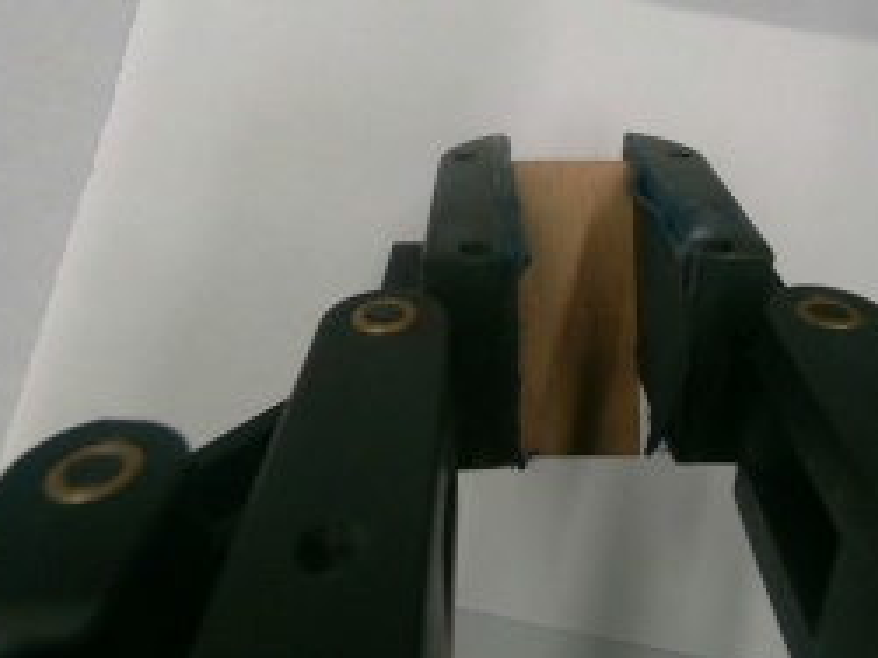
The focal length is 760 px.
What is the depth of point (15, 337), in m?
0.125
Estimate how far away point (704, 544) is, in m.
0.119
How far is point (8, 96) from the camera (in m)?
0.132
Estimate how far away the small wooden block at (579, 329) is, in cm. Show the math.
Physical size ≈ 3.8 cm
Edges: (577, 161), (581, 452)
Size in the image = √((581 − 577)² + (452 − 161)²) = 291 px
Depth = focal length × physical size / size in the image = 760 × 3.8 / 291 = 9.9 cm
